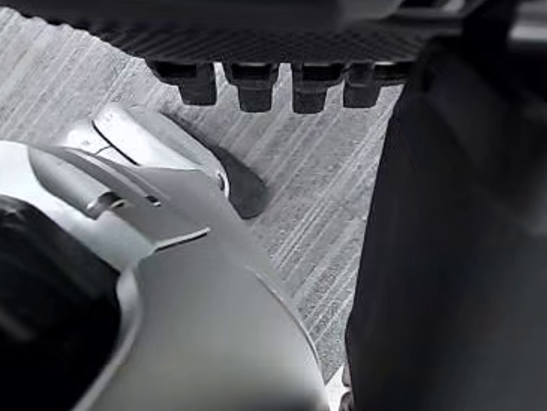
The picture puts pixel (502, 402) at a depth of two inches.
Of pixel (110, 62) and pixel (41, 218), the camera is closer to pixel (41, 218).
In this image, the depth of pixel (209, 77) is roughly five inches.
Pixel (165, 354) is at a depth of three inches.
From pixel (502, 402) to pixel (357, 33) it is two inches.
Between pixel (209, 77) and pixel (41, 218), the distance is three inches.
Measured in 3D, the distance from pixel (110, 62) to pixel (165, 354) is twenty-three inches.
